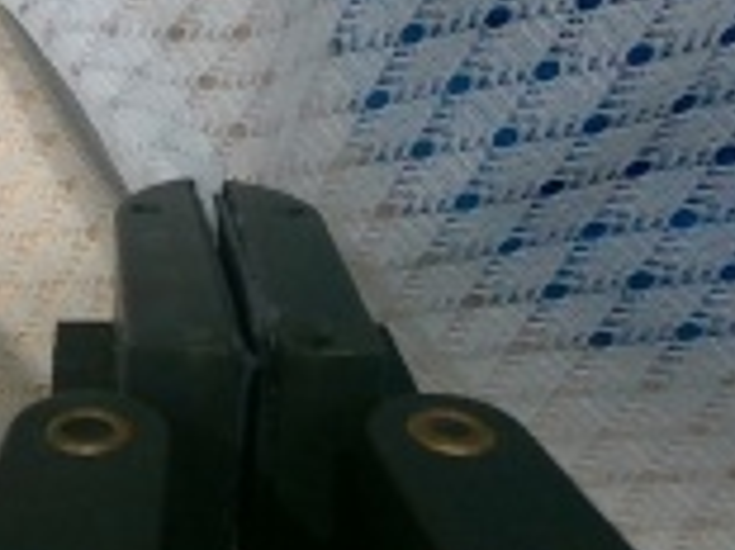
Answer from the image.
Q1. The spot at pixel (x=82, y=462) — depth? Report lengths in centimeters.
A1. 6.6 centimeters

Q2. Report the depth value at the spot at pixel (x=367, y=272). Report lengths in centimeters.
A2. 11.5 centimeters

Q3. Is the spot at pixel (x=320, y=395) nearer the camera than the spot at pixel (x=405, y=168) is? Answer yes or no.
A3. yes

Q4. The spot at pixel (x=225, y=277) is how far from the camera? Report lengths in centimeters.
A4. 8.7 centimeters

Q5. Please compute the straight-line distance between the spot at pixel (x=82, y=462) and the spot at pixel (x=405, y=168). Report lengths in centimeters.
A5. 7.0 centimeters

